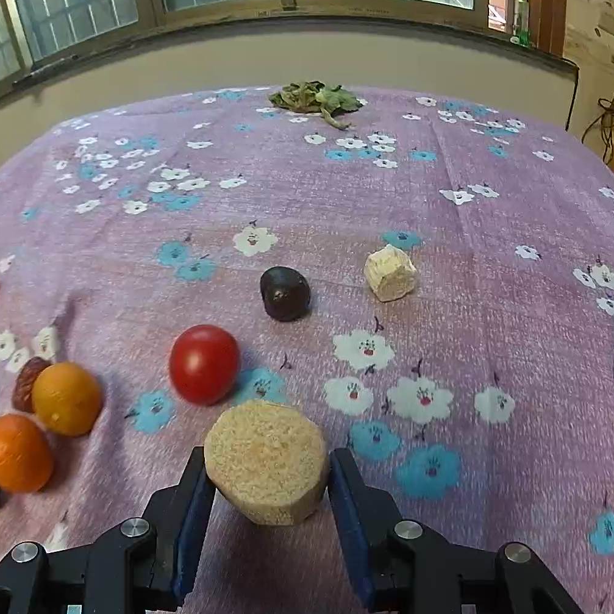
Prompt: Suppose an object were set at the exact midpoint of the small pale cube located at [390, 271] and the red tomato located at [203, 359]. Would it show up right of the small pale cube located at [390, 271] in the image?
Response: no

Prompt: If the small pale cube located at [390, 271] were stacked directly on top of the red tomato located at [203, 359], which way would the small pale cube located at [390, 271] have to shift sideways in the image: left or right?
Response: left

